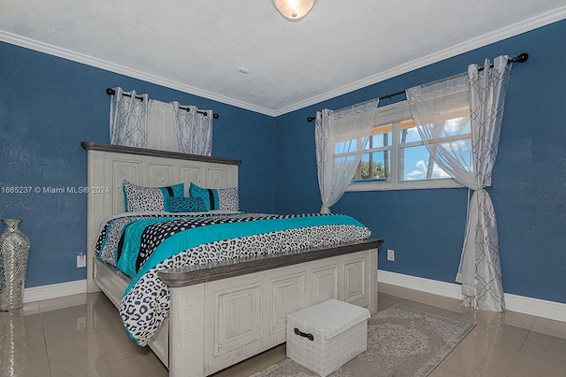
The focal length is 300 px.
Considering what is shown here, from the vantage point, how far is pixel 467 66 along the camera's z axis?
117 inches

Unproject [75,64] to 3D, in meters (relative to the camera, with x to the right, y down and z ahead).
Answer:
(-2.24, -1.34, 3.25)

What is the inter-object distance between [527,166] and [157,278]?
306 centimetres

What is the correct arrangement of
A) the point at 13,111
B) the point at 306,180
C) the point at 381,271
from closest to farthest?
the point at 13,111 → the point at 381,271 → the point at 306,180

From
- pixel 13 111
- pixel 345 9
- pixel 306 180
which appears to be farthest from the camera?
pixel 306 180

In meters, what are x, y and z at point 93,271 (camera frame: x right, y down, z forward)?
(-2.03, 0.89, 3.21)

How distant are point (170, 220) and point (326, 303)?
52.8 inches

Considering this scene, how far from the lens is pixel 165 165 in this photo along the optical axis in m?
3.75

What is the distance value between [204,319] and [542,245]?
279cm

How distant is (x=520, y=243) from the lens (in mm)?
2589

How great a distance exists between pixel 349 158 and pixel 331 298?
222 cm

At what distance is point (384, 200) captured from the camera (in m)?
3.66

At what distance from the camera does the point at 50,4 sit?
243cm

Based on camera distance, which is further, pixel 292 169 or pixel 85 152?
pixel 292 169

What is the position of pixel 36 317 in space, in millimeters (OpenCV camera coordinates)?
(-2055, 1080, 2510)

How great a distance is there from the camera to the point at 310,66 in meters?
3.49

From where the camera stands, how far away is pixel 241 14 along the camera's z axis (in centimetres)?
251

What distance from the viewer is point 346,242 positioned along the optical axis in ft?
8.03

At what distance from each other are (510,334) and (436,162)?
5.43ft

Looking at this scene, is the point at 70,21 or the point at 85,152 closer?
the point at 70,21

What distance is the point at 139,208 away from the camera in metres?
3.18

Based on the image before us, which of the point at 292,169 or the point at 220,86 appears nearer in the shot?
the point at 220,86

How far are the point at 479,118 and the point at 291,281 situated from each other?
2344mm
